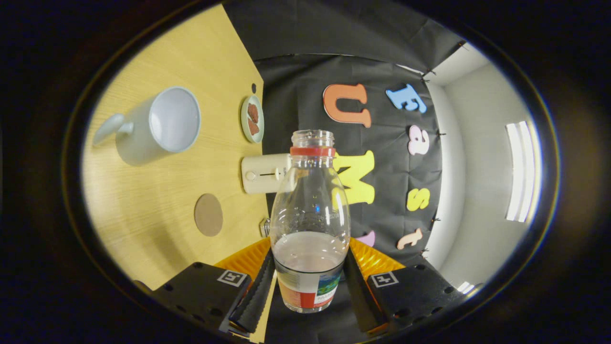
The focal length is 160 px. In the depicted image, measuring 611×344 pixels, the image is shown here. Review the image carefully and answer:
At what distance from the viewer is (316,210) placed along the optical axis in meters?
0.095

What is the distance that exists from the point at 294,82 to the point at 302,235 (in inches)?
37.66

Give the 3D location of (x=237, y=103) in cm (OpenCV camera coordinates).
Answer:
(-24.4, -28.4, 43.2)

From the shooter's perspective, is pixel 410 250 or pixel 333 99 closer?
pixel 333 99

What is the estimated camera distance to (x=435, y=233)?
1.153 m

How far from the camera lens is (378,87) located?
0.849 metres

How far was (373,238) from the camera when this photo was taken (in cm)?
96.2

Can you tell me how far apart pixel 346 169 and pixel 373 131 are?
33.5 centimetres

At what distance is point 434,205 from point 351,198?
35.96 inches

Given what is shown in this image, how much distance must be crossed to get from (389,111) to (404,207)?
78.5 centimetres

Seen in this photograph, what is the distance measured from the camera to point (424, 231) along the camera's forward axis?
107.4cm

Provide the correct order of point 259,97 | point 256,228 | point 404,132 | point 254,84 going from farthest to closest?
point 404,132, point 259,97, point 254,84, point 256,228

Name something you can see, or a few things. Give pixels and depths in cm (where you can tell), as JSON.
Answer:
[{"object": "small cream-coloured box", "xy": [265, 173], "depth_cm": 44.4}, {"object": "cup", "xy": [160, 123]}, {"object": "bottle", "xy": [310, 224], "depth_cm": 9.4}, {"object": "wooden table", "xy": [157, 200]}, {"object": "small dish", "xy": [252, 119], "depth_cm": 53.3}, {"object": "round brown coaster", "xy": [208, 214], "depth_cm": 25.6}]

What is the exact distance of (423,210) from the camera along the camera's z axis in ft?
3.404

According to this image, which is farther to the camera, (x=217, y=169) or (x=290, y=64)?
(x=290, y=64)

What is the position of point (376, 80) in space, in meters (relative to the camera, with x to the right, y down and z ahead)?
(0.477, -0.799, 0.840)

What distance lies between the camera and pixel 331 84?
0.796 meters

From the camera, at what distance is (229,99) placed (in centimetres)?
36.4
